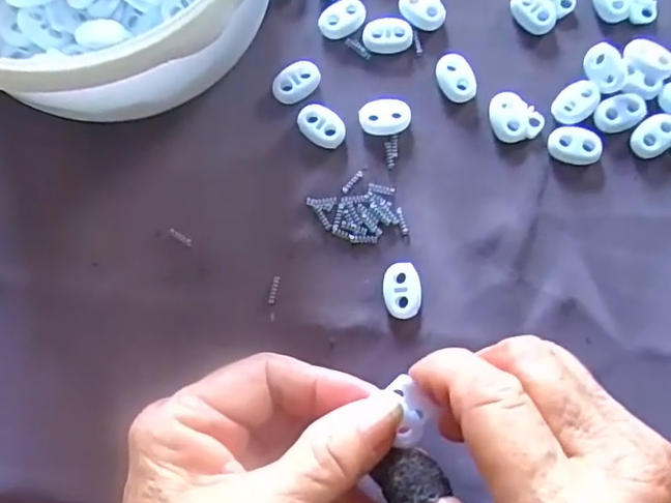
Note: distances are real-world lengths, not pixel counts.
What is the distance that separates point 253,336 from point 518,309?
112mm

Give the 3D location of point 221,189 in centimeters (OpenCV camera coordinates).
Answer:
(-5.0, -2.7, 26.1)

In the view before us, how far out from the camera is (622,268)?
25.2 centimetres

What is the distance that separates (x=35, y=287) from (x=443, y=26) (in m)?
0.21

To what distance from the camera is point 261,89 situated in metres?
0.27

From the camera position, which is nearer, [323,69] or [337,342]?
[337,342]

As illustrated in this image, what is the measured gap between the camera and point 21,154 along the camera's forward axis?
0.863 feet

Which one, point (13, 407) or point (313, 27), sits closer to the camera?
point (13, 407)

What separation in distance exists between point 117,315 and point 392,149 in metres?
0.14

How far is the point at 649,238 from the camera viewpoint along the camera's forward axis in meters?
0.26

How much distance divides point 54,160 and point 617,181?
9.69 inches

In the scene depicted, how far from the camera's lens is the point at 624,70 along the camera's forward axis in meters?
0.26

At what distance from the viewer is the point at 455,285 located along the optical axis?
25.1cm

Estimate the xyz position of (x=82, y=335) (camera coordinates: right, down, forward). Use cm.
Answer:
(-10.7, 3.6, 25.3)

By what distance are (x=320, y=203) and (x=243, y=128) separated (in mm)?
49

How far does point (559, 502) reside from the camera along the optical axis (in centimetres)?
14.8

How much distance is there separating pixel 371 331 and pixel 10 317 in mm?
153

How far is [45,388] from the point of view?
0.25 metres

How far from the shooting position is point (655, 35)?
0.903 ft

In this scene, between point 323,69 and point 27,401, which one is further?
point 323,69

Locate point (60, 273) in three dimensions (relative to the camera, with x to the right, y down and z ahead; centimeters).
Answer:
(-11.8, 1.0, 25.8)
